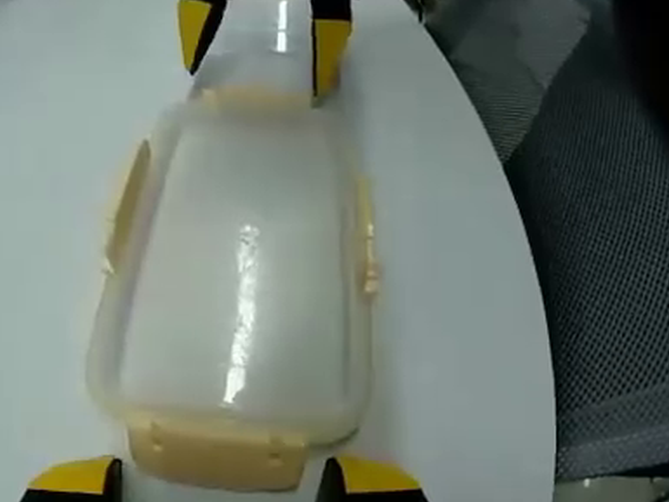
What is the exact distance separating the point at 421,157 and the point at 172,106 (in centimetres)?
15.8

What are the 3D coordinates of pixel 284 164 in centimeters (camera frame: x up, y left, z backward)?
(4.7, 2.6, -19.3)

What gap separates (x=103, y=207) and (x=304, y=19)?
0.273 m

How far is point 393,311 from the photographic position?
16.0 cm

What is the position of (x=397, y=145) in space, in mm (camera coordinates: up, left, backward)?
(65, -41, -222)

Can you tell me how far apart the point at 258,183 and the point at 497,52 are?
0.295 meters

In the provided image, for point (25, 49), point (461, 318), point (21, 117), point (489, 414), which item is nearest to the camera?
point (489, 414)

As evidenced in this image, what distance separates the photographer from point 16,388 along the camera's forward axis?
0.340ft

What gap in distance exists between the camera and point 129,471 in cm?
10.2

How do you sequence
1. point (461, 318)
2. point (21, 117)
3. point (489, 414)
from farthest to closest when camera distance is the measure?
point (21, 117) → point (461, 318) → point (489, 414)

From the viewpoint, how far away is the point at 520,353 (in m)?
0.164

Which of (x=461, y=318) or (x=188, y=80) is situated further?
(x=188, y=80)

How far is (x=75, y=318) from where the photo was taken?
0.127 meters

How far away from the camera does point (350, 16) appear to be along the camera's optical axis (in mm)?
181

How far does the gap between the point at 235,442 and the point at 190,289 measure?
68 millimetres

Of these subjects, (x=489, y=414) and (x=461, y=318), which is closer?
(x=489, y=414)

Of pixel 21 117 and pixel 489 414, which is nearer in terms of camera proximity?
pixel 489 414

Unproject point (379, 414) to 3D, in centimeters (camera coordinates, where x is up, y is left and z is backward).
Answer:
(-6.3, -2.0, -13.5)

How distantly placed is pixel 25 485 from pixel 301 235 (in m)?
0.167

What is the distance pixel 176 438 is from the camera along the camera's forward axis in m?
0.103

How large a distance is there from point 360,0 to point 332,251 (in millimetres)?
371

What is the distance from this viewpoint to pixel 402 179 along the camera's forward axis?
20.5cm

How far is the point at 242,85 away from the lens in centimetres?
22.9
